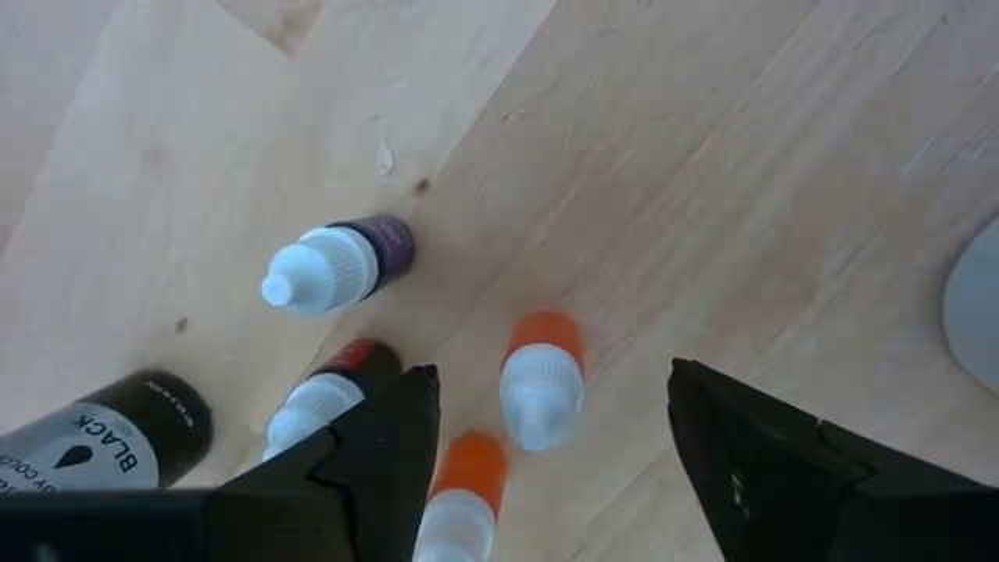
How should I move — left/right, up/down — so the gripper aims at the orange-bodied vial at pixel (465, 492)? Give it in m. Leave out the unit. Use signs: + is left and up.
[+0.019, -0.033]

